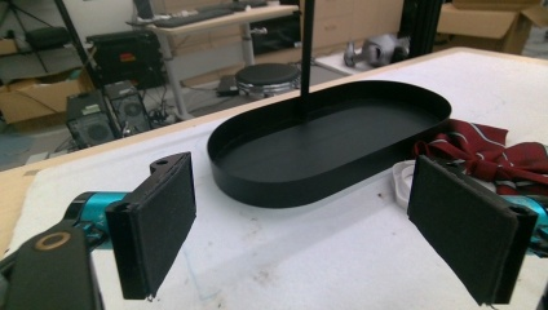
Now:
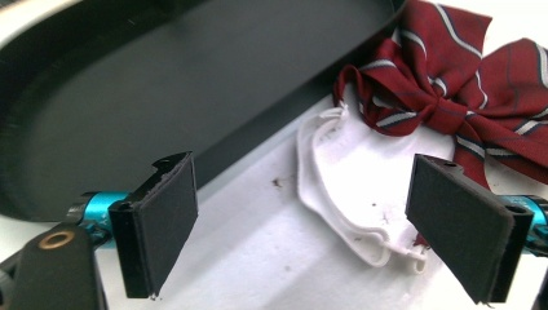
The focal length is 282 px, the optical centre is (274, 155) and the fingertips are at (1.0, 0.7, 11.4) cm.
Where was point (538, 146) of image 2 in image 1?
out of view
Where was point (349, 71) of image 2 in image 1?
[420, 144]
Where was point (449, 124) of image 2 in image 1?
[488, 171]
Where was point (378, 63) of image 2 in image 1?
[438, 140]
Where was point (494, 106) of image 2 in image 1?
[517, 166]
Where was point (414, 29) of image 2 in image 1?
[457, 131]
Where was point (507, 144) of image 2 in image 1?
[530, 177]
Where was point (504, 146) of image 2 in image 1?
[528, 178]
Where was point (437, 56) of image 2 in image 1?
[475, 144]
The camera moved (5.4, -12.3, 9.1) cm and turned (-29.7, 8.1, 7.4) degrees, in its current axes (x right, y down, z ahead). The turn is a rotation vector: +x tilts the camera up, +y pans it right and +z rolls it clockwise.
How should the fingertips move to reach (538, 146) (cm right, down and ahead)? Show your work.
Same point in image 1: out of view, so can't triangulate
Depth by eye ~ 13.4 cm
Right of the camera ~ 12.7 cm
Down from the camera ~ -0.4 cm
From the fingertips = (right, down, depth) - fingertips = (12.7, -0.4, 13.4) - (1.0, 0.7, 11.4) = (11.7, -1.1, 2.0) cm
Between the fingers? no
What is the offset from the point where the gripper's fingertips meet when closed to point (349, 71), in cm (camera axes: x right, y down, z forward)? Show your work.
Same point in image 1: (420, 144)
Lens distortion: small
Corrected for the turn = (420, 144) rotated by (29.7, -8.1, -7.4) degrees = (381, -34)
Shift in y = -34 - 71 = -105 px
Pixels from centre = -34 - 155 = -189 px
Depth = (focal length * move down - pixels from centre * move ahead) / shift = (282 * (-12.3) - (-189) * 9.1) / (-105) = (-3468.6 - (-1719.9)) / (-105) = -1748.7 / (-105) = 16.7 cm
Right of the camera = (x - centre x) * depth / focal length = (349 - 274) * 16.7 / 282 = 4.4 cm
Down from the camera = (y - centre y) * depth / focal length = (71 - 155) * 16.7 / 282 = -5.0 cm
From the fingertips = (right, down, depth) - fingertips = (4.4, -5.0, 16.7) - (1.0, 0.7, 11.4) = (3.4, -5.7, 5.3) cm
Between the fingers? no
